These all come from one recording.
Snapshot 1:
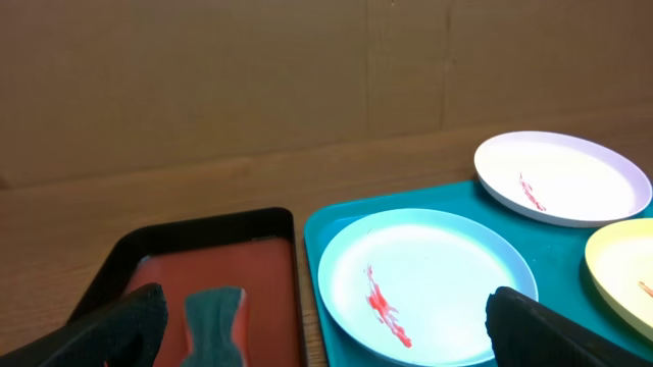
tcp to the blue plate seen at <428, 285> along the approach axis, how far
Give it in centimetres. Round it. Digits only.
16
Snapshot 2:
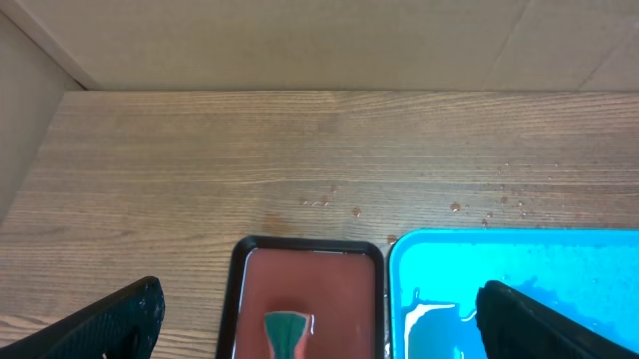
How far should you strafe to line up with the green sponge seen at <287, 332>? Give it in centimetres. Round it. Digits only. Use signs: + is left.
4
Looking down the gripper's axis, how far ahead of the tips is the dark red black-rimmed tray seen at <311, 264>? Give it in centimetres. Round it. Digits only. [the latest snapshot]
26
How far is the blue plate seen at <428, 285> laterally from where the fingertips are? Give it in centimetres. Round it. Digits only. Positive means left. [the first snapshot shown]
-9
